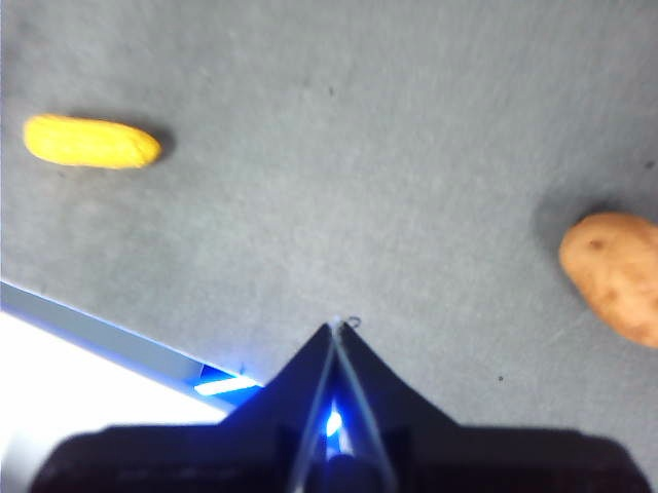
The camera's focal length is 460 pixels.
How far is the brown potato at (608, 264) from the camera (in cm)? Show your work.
True size ≈ 7.3 cm
Opposite edges: (608, 212), (608, 325)
Size in the image = 325 - 212 = 113 px
Distance = focal length · true size / size in the image = 460 · 7.3 / 113 = 29.7 cm
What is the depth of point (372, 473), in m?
0.08
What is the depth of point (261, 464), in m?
0.05
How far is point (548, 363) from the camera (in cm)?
33.7
